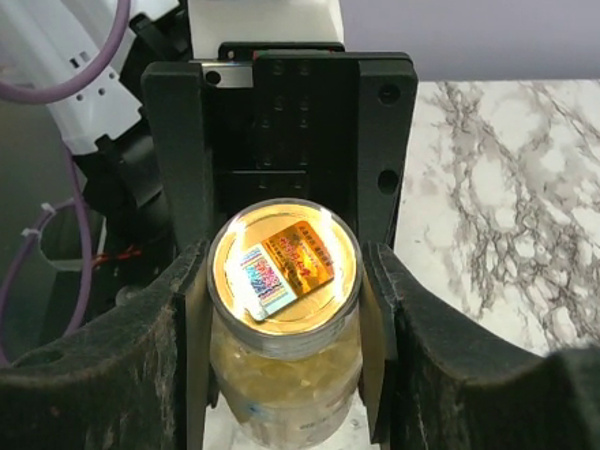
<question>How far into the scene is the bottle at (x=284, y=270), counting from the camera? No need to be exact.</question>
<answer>13 cm or so.</answer>
